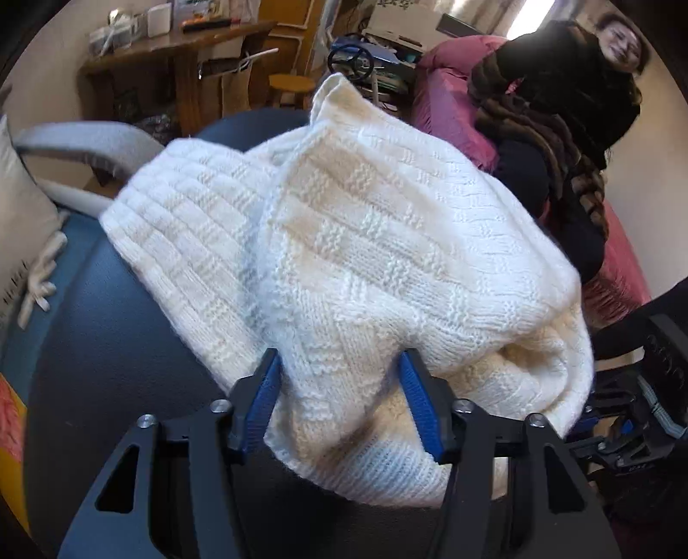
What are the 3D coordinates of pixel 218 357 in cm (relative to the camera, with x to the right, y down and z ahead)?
(-6.6, 3.7, 13.3)

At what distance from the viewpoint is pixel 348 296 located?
12.3 centimetres

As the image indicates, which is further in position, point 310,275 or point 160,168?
point 160,168

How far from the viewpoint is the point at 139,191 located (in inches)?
6.75

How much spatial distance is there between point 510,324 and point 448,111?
0.997 metres

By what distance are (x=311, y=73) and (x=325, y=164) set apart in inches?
60.56

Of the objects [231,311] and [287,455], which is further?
[231,311]

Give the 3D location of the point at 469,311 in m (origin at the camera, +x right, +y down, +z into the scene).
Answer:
(0.067, 0.011, 0.124)

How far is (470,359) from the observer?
12.0 centimetres

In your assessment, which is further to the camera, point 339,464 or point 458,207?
point 458,207

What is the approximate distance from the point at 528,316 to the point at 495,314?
0.080ft

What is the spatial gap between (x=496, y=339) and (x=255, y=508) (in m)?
0.166

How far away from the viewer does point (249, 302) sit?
5.64 inches

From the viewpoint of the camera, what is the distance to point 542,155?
18.04 inches

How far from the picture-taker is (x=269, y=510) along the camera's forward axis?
0.364ft

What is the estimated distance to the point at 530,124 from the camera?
47.1cm

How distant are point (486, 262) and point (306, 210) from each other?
0.113 m

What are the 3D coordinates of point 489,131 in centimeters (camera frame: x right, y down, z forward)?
(42.6, -44.6, 56.4)

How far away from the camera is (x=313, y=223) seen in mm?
137

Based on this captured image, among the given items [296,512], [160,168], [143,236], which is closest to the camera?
[296,512]

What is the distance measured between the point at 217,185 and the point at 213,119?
2.256 feet

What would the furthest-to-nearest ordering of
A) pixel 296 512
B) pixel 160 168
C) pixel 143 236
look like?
pixel 160 168 → pixel 143 236 → pixel 296 512

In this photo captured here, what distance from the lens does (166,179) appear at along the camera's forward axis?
0.577ft
